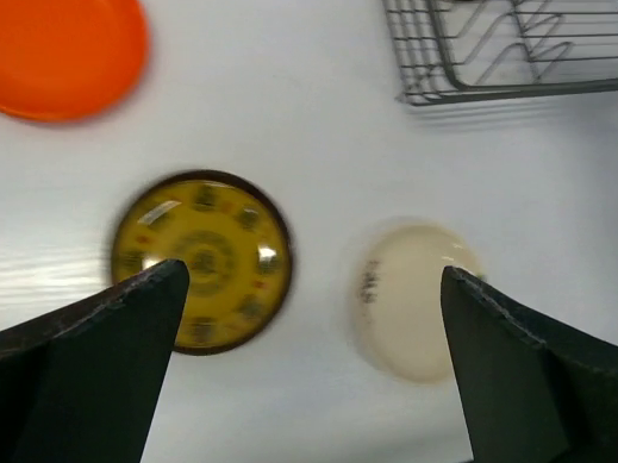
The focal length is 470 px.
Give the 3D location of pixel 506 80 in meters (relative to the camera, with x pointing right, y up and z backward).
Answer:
(0.226, 0.173, -0.519)

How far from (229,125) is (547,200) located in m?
0.356

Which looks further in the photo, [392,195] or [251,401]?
[392,195]

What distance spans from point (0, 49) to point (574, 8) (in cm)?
62.1

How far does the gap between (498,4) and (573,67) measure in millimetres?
123

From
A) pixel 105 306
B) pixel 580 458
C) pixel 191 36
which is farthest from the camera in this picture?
pixel 191 36

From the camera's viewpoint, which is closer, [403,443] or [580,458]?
[580,458]

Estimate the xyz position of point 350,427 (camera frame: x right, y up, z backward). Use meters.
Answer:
(0.037, -0.173, -0.413)

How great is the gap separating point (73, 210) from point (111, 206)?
0.028 m

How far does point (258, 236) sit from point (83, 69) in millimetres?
197

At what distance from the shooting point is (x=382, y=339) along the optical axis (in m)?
0.432

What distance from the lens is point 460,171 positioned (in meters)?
0.482

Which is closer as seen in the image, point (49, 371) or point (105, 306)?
point (49, 371)

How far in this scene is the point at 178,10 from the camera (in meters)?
0.419

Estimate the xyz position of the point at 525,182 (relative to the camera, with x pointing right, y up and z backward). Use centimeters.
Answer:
(24.0, 5.4, -50.5)

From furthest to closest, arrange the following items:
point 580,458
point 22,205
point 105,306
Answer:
point 22,205, point 105,306, point 580,458

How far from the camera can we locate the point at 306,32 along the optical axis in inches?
17.85

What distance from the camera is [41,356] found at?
0.262 feet

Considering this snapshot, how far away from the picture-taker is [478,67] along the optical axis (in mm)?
508

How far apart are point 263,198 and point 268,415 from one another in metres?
0.184

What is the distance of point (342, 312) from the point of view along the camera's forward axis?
1.394 ft

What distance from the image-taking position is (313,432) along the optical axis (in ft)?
1.323

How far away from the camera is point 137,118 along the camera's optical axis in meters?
0.396
